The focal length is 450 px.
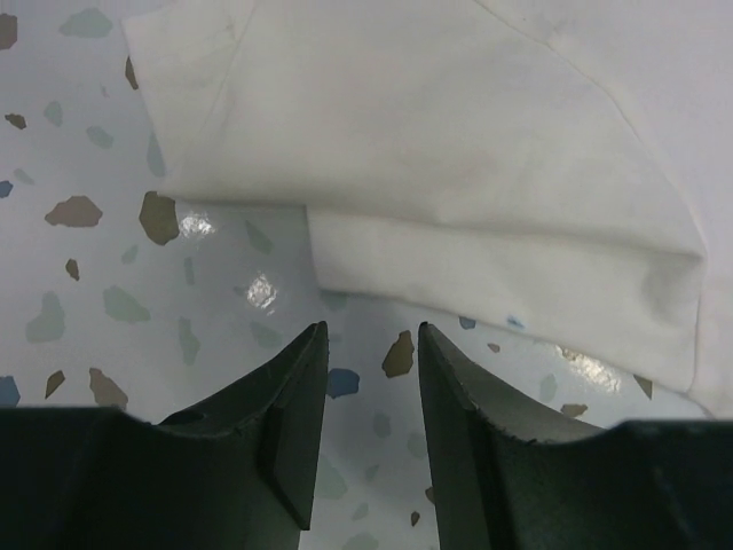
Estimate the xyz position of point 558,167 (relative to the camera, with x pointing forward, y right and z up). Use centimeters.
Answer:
(17.2, 7.0, 4.4)

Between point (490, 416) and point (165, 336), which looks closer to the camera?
point (490, 416)

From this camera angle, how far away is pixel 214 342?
0.583ft

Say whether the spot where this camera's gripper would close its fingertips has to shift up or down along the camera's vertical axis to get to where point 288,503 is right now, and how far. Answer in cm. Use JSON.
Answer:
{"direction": "down", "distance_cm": 2.4}

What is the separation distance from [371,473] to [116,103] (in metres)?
0.177

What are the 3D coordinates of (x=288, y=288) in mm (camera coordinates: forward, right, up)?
(176, -34, -2)

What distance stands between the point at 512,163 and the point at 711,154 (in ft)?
0.253

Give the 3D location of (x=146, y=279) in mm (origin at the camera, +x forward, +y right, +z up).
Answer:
(177, -91, 1)

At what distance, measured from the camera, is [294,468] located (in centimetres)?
9.2

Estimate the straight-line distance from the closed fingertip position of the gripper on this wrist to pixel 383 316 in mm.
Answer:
27

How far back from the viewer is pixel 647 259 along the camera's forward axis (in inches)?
6.84

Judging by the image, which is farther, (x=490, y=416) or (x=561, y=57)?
(x=561, y=57)

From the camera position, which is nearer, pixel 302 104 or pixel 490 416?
pixel 490 416

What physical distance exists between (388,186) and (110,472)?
150mm

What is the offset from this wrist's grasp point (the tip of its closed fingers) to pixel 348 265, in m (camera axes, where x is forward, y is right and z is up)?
(0.026, -0.009, 0.024)

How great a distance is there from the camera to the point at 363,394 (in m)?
0.178

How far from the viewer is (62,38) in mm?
173

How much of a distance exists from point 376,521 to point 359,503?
1.0 centimetres

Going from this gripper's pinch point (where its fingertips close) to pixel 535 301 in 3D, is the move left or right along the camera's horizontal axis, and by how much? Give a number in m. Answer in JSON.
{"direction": "right", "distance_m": 0.063}

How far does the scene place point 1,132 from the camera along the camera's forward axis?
175mm

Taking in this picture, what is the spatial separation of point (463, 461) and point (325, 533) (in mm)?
132

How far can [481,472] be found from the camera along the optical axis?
62 millimetres

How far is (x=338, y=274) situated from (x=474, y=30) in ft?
0.351

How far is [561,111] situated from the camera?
0.562 ft

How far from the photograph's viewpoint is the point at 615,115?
0.171 m
